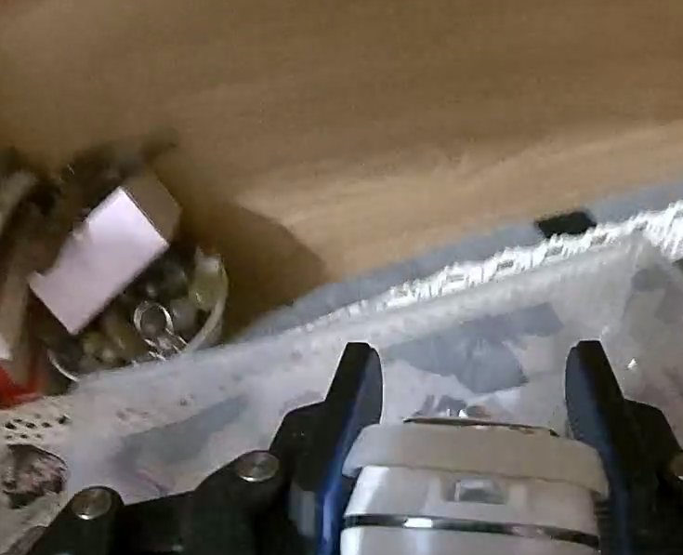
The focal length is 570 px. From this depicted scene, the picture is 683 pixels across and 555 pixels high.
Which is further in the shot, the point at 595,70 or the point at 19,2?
the point at 595,70

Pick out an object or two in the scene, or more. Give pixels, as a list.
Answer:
- clear plastic box (477, 310)
- silver band (467, 527)

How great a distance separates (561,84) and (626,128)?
75mm

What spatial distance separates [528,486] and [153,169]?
284 mm

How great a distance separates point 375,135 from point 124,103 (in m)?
0.147

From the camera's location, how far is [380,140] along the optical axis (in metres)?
0.332

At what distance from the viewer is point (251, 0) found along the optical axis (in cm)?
26.4

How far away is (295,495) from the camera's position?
0.265 ft

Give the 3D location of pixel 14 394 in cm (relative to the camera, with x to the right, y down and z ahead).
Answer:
(-16.2, 5.9, 24.3)

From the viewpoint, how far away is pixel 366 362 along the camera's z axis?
113mm

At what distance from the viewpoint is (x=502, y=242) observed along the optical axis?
34.3 cm

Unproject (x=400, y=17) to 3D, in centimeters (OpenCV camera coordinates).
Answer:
(2.8, -14.0, 28.6)

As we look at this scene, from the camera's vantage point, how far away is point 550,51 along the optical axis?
0.316 m

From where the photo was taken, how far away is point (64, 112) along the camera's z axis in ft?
0.907

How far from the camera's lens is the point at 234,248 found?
0.354 metres

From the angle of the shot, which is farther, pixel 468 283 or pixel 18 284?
pixel 468 283

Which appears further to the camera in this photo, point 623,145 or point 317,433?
point 623,145

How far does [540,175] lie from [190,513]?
0.355m
